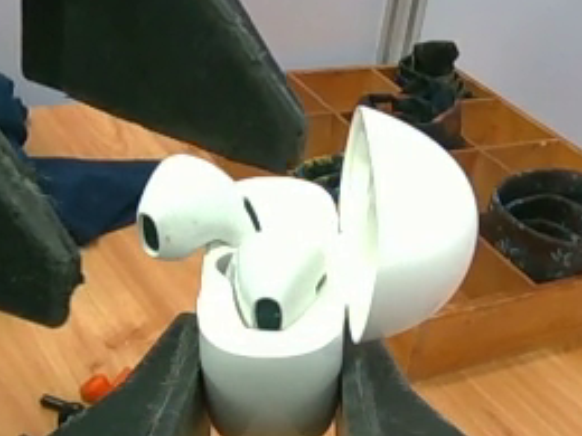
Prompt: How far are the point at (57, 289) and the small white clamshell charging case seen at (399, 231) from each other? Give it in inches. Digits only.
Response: 1.9

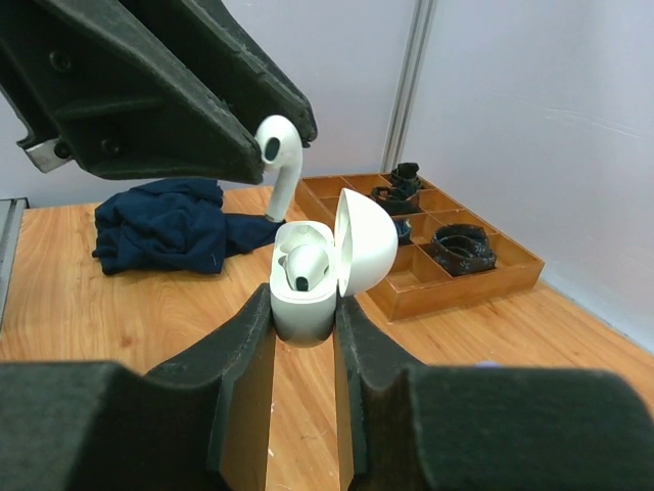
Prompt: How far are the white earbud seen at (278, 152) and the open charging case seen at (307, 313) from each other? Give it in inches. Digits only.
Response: 1.8

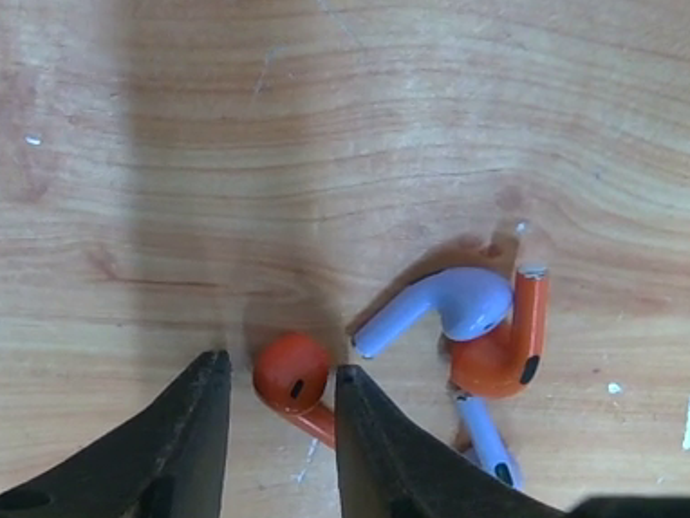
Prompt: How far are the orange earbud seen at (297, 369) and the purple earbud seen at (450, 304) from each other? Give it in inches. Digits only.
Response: 1.3

